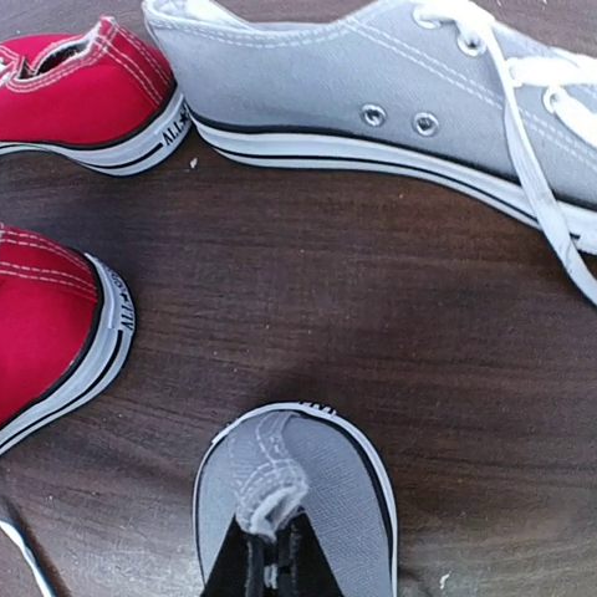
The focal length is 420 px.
### If you removed whichever of the grey shoe at (425, 90) or the red sneaker at (93, 98) is further right in the image, which would remain?
The red sneaker

### If the grey shoe at (425, 90) should be pushed away from the red sneaker at (93, 98), do the fingers go on its left or right side in the camera image?
Left

